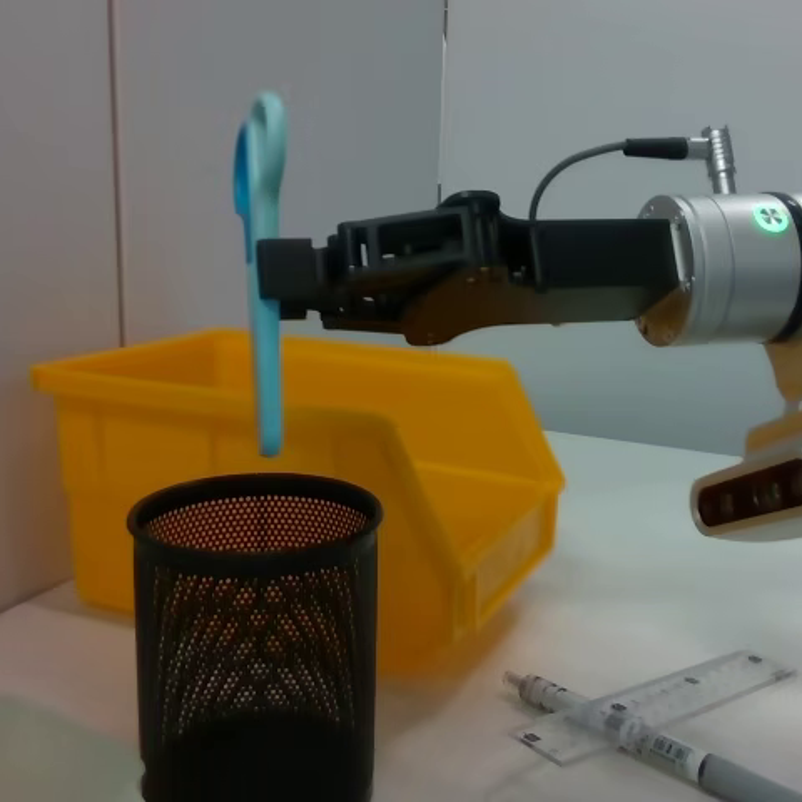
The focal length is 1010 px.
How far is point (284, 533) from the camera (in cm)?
38.1
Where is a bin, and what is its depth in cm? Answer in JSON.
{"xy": [431, 430], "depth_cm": 53.9}
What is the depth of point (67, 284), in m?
0.510
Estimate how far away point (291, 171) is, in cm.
68.4
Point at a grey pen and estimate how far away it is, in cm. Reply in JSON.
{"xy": [712, 772], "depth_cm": 36.8}
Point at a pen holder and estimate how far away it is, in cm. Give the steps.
Pixel: (256, 567)
Endpoints: (137, 638), (375, 638)
Apparent size = 375 - 137 = 238 px
Actual size ≈ 7.5 cm
Depth = focal length · actual size / apparent size = 1010 · 7.5 / 238 = 31.8 cm
